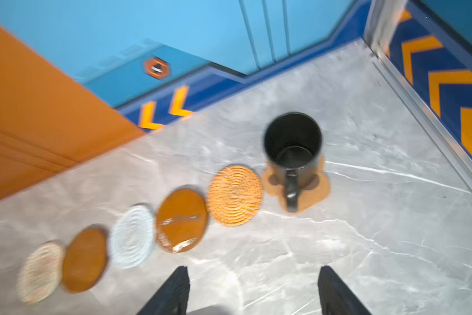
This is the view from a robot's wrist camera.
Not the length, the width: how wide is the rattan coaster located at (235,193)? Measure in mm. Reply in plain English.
roughly 105 mm
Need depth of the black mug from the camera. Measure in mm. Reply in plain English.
319 mm.
